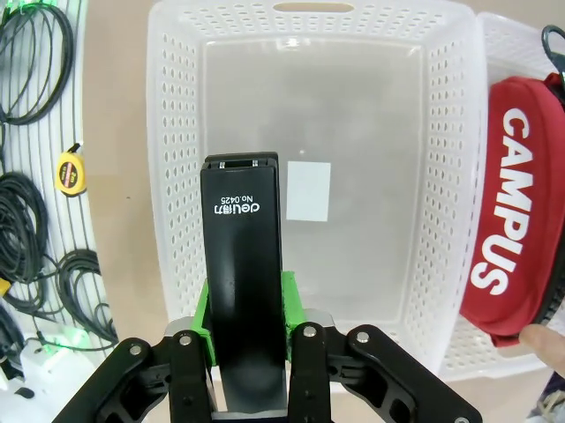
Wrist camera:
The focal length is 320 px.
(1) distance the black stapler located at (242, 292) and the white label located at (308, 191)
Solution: 16.3 cm
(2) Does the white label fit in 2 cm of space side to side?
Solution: no
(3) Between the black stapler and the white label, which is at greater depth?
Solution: the white label
